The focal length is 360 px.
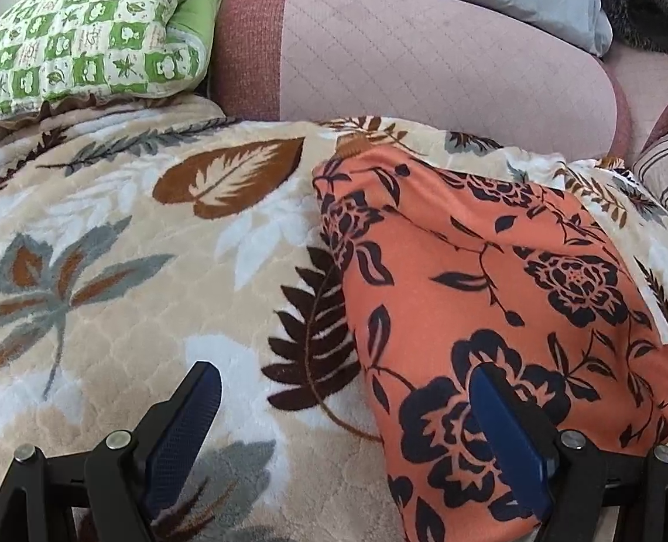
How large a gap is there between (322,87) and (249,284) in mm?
321

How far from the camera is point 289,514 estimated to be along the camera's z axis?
0.447ft

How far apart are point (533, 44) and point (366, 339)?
1.910ft

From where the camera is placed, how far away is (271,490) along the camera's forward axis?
143mm

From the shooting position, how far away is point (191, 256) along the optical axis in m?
0.238

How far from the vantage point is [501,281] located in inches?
7.12

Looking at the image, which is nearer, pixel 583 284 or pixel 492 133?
pixel 583 284

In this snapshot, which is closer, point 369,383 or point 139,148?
point 369,383

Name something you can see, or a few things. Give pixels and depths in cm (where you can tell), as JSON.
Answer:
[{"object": "leaf-patterned blanket", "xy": [110, 277], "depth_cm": 21.2}, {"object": "green checked pillow", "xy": [69, 43]}, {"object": "pink quilted bolster", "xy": [403, 61], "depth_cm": 41.7}]

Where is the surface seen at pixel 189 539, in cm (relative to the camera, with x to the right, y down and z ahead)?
(-6.6, 12.1, 11.8)

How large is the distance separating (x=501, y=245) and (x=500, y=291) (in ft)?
0.200

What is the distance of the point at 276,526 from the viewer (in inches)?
5.15

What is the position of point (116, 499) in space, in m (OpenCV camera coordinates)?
(-0.043, 0.045, 0.050)

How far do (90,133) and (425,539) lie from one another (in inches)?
17.43

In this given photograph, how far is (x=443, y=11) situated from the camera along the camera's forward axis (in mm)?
413

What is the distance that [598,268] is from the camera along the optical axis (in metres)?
0.195

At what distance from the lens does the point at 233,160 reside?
329 mm

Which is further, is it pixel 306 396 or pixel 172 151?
pixel 172 151
